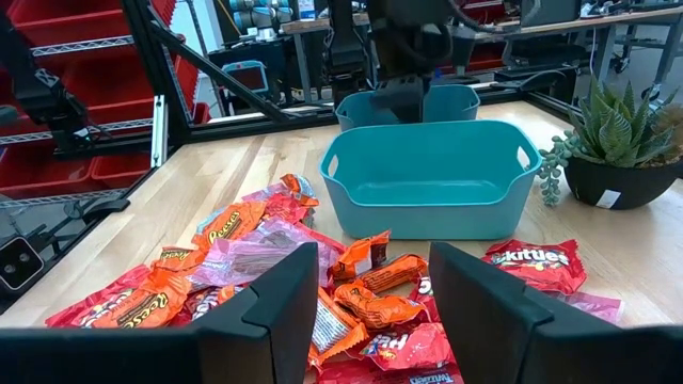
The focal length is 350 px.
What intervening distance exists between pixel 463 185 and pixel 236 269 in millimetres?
287

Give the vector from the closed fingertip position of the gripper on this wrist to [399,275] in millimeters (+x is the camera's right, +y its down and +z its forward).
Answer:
(36, 49, 180)

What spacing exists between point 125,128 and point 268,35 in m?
1.627

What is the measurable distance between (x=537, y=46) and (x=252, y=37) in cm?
258.4

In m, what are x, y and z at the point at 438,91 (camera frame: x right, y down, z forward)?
(0.146, -0.161, 0.535)

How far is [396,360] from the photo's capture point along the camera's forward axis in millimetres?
218

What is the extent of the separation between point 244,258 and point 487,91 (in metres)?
0.648

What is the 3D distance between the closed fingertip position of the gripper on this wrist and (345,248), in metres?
0.233

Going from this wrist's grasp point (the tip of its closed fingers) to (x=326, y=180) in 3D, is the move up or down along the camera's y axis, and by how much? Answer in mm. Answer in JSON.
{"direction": "up", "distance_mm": 32}

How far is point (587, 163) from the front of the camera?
1.082ft

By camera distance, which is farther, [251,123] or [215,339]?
[251,123]

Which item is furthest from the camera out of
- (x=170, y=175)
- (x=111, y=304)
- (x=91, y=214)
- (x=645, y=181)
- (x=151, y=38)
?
(x=151, y=38)

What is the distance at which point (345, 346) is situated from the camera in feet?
0.768

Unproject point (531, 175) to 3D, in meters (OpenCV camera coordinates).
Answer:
(0.155, -0.016, 0.283)

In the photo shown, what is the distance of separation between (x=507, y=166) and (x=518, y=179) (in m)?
0.134

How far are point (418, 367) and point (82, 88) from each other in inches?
81.12

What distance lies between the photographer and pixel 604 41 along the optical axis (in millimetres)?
3339

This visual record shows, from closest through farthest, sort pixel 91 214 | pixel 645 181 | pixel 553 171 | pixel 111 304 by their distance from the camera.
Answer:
pixel 111 304
pixel 645 181
pixel 553 171
pixel 91 214

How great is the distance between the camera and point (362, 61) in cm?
64.8

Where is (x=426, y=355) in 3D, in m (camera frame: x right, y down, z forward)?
(0.053, 0.102, 0.219)

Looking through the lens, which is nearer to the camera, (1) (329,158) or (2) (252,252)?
(2) (252,252)

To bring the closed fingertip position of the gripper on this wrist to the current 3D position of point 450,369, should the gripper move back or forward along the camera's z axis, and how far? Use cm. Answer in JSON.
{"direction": "forward", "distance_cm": 11.1}

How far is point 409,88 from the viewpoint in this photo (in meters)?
0.376

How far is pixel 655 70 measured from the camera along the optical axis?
3467 mm

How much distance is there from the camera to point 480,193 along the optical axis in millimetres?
410

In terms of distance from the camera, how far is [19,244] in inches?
14.06

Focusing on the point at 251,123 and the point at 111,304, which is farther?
the point at 251,123
